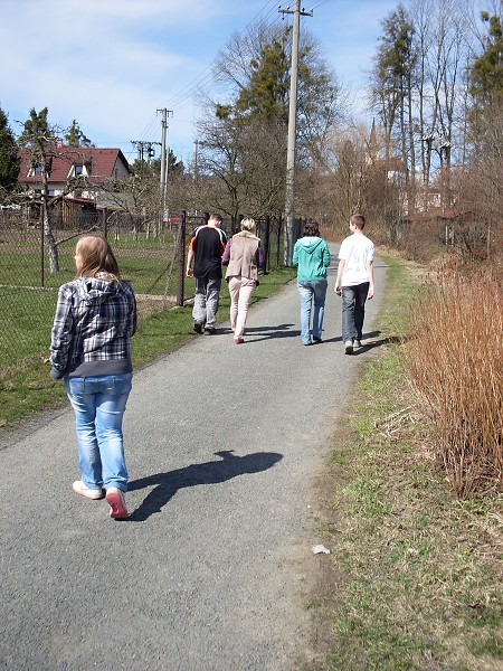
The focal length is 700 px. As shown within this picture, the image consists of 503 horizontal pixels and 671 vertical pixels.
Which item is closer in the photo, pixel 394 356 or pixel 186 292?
pixel 394 356

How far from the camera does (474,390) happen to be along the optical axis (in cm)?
453

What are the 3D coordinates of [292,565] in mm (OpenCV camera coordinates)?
(217, 1221, 3717)

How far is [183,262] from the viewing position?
13.8 m

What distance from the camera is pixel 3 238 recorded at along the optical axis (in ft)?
43.3

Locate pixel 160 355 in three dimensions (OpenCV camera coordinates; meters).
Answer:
(-1.20, 0.26, 9.24)

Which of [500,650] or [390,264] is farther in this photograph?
[390,264]

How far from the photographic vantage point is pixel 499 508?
13.9 feet

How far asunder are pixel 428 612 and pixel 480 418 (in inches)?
63.1

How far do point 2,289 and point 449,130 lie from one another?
39.9 metres

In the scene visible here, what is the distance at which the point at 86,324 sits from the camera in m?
4.09

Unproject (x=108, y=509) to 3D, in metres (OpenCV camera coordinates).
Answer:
(-0.88, 1.08, 4.32)

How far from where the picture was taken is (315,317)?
10203 mm

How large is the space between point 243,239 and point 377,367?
285cm

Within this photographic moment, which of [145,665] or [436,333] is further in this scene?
[436,333]

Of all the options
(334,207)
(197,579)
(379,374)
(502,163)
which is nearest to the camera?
(197,579)

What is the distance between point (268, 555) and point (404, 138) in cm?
5066

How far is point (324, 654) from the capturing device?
2.96 m

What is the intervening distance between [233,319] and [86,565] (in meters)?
6.99

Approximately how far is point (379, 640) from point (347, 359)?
246 inches

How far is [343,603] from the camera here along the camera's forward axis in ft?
10.9

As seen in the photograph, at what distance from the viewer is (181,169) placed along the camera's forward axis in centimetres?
3488

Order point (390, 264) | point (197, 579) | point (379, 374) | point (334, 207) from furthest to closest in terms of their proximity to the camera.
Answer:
point (334, 207), point (390, 264), point (379, 374), point (197, 579)
